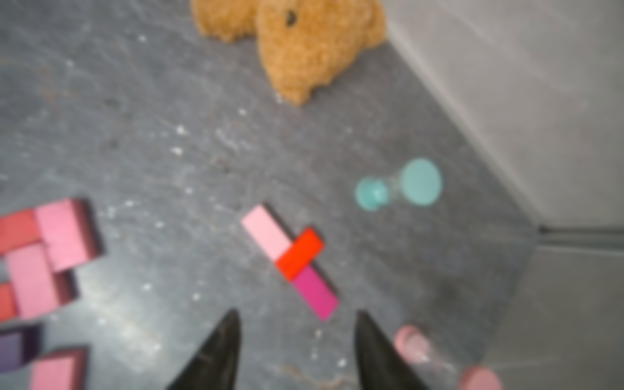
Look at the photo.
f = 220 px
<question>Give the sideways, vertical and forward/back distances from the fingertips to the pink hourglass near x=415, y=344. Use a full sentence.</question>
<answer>The gripper-frame move from the fingertips to the pink hourglass near x=415, y=344 is 14.5 cm right, 19.5 cm down and 10.9 cm forward.</answer>
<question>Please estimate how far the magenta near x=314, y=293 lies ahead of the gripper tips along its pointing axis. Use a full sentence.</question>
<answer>In the gripper's forward direction, the gap from the tips to the magenta near x=314, y=293 measures 12.3 cm.</answer>
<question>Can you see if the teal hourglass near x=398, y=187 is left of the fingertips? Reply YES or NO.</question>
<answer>NO.</answer>
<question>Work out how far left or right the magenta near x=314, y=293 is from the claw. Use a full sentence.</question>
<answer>The TCP must translate sideways to align with the magenta near x=314, y=293, by 1.5 cm right.</answer>
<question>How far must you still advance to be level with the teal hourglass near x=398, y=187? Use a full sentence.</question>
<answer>The fingertips would come level with the teal hourglass near x=398, y=187 after a forward move of 14.7 cm.</answer>
